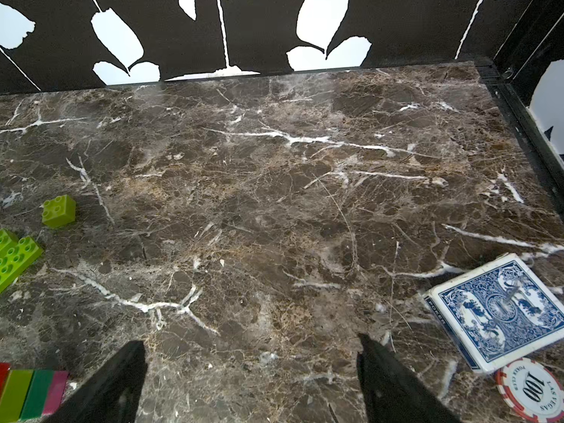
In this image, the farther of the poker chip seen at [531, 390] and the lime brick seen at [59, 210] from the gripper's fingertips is the lime brick.
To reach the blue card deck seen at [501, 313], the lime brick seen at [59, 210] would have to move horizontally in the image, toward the right.
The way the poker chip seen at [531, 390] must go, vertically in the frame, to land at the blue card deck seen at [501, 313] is up.
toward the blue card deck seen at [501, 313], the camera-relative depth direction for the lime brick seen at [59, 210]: closer
